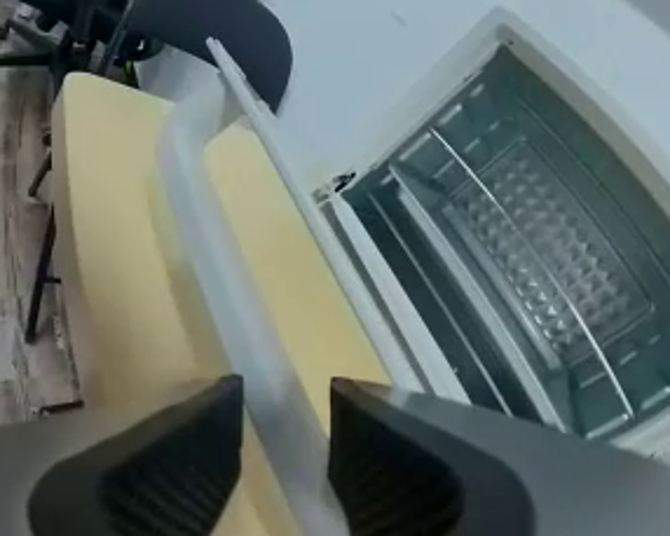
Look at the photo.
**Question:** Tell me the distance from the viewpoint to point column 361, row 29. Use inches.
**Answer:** Approximately 29.5 in

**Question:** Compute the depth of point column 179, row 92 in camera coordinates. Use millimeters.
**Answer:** Approximately 1134 mm

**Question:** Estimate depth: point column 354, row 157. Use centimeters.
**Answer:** Approximately 34.5 cm

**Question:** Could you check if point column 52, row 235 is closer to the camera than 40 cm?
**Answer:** No

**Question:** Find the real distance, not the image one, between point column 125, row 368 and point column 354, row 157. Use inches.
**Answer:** Approximately 11.0 in

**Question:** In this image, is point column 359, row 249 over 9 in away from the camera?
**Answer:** Yes

